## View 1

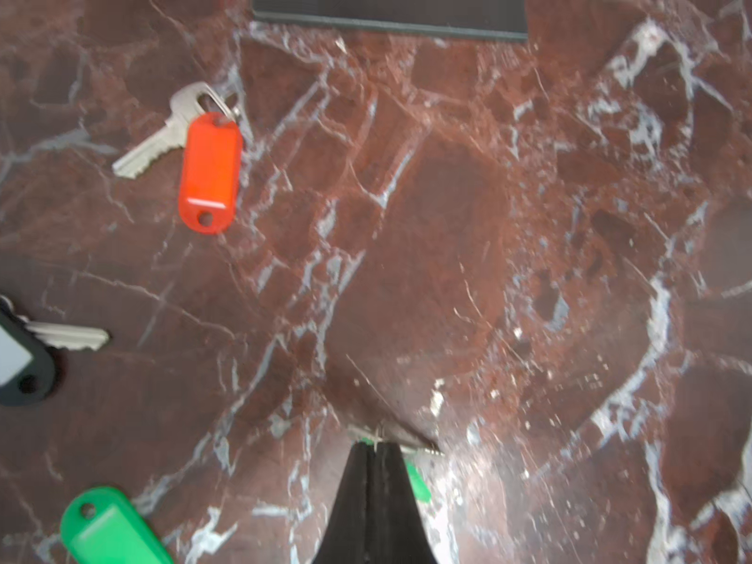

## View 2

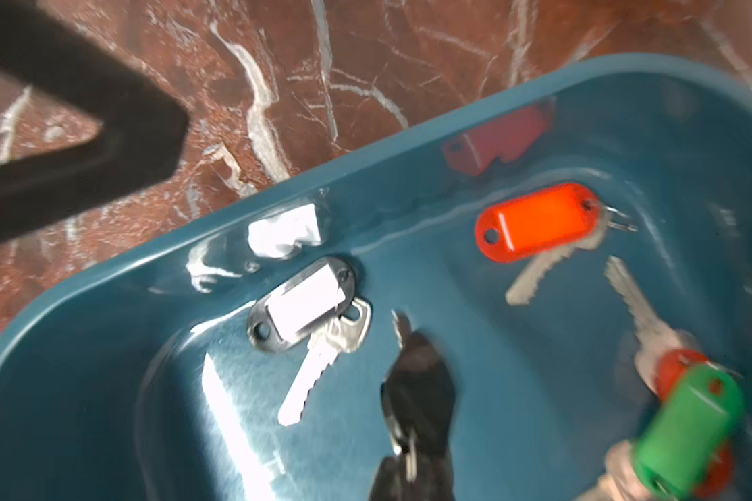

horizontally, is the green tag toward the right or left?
Right.
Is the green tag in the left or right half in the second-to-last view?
Left.
